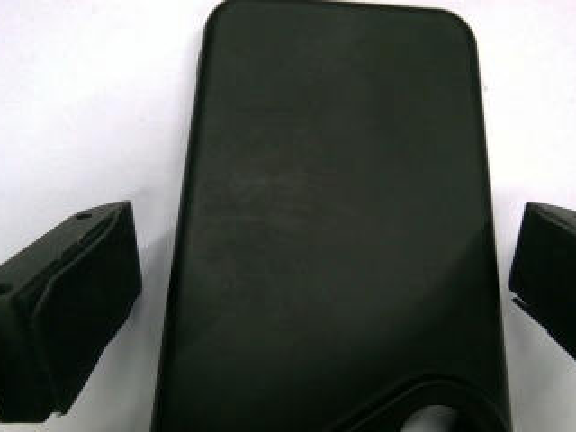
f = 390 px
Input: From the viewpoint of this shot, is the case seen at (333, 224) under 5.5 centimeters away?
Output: no
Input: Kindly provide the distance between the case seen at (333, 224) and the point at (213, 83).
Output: 5.0 centimeters
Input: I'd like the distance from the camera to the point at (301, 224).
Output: 9.4 centimeters
